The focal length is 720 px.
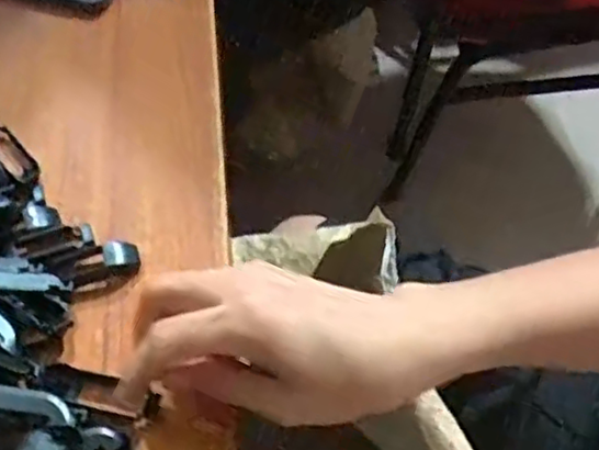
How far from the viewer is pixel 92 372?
34.1 cm

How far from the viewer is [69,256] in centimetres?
37.3

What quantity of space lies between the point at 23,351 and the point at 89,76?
0.192 metres

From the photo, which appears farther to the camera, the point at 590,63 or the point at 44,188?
the point at 590,63

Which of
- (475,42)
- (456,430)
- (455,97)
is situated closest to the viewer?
(456,430)

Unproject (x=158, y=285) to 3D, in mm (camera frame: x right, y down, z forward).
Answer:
(-61, 26, 305)

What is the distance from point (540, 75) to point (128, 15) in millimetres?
616

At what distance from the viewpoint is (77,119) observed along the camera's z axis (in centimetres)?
42.7

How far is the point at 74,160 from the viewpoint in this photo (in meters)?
0.412

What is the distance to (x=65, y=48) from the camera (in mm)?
457

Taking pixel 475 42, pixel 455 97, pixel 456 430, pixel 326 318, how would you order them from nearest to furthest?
pixel 326 318 → pixel 456 430 → pixel 475 42 → pixel 455 97

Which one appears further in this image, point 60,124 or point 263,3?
point 263,3

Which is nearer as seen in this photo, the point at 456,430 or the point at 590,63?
the point at 456,430

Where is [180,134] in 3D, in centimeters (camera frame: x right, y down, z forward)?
(-7.1, -5.4, 41.8)

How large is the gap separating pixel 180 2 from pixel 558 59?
58.3cm

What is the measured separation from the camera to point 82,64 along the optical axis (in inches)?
17.71

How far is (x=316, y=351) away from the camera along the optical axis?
11.22 inches

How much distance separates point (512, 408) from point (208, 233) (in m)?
0.208

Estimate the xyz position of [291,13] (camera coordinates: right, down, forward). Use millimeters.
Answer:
(-11, -282, 941)

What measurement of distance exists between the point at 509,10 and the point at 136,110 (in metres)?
0.563

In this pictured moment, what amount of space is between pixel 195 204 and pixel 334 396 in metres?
0.145

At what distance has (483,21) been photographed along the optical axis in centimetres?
86.2

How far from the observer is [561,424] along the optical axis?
0.434 metres
